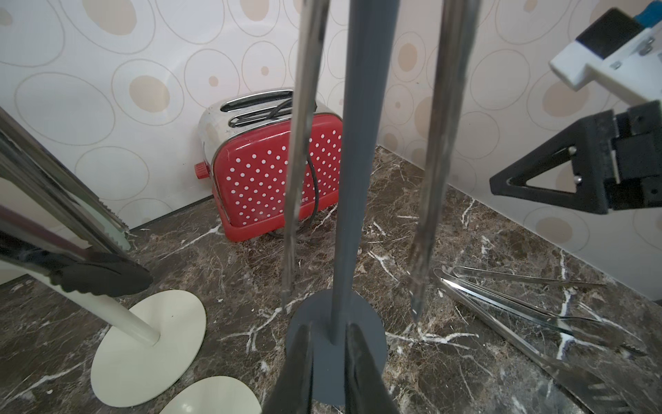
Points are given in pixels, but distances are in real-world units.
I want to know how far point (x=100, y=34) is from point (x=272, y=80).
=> 28.4 cm
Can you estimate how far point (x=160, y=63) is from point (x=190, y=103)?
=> 7.2 cm
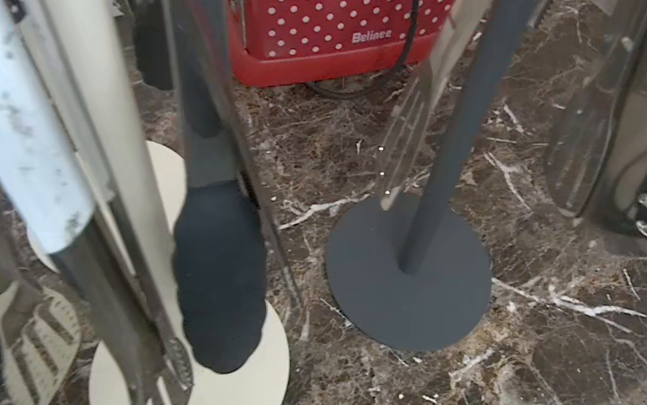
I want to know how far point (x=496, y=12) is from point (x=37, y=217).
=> 21.1 cm
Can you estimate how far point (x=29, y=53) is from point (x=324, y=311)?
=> 32.8 cm
